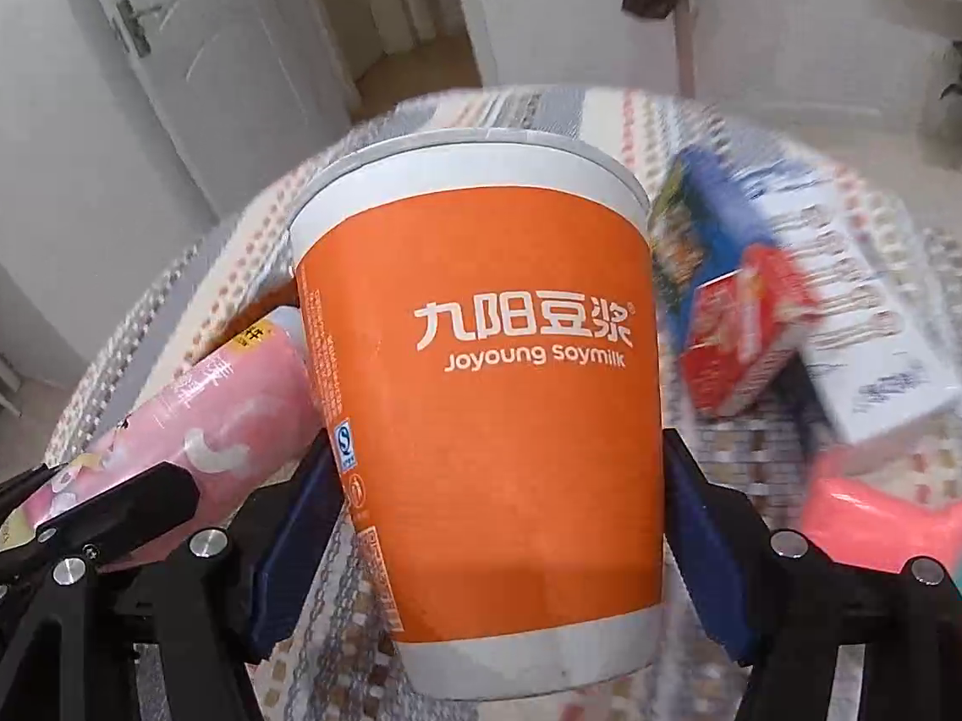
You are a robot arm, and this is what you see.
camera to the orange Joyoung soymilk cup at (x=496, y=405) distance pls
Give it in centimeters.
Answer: 8.3 cm
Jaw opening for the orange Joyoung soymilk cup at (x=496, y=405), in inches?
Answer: 2.6 in
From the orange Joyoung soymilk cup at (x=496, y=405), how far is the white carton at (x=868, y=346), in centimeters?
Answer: 14.0 cm
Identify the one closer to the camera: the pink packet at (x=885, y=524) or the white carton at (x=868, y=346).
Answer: The pink packet
